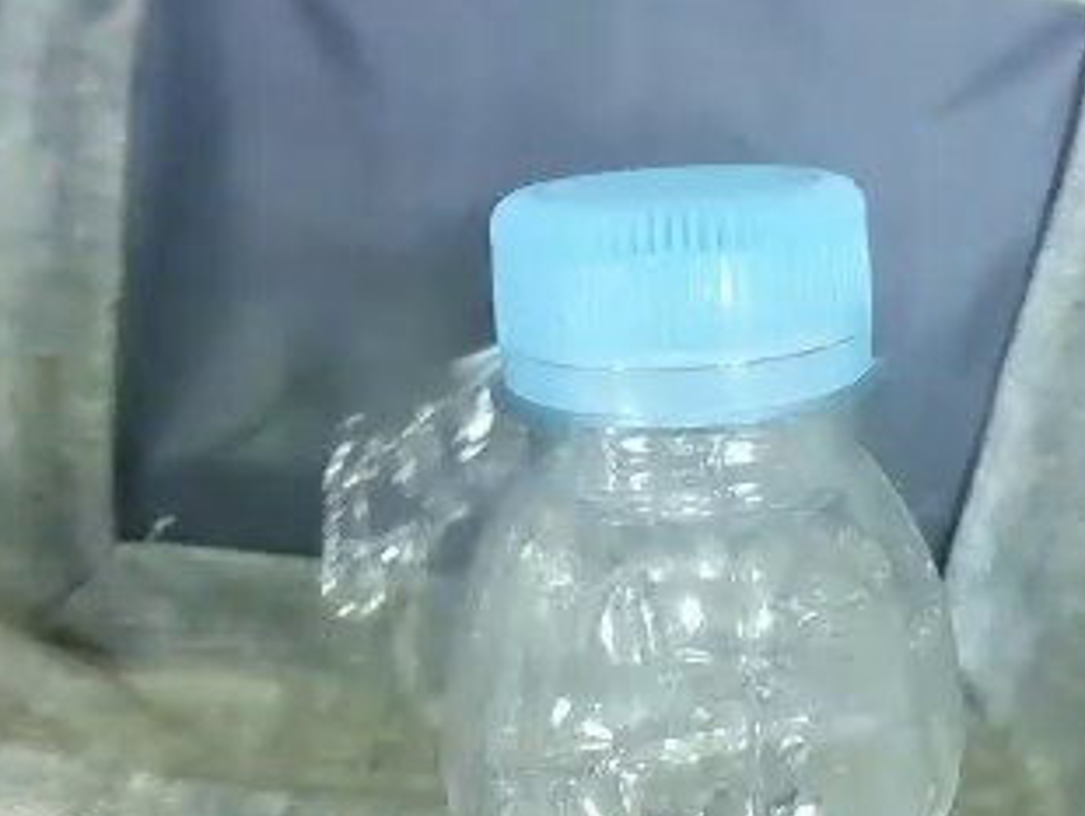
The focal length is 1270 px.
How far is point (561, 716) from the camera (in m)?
0.103
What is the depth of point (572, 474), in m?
0.102
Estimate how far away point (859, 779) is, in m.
0.101
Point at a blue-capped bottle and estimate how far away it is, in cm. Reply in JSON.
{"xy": [701, 702], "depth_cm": 9.9}
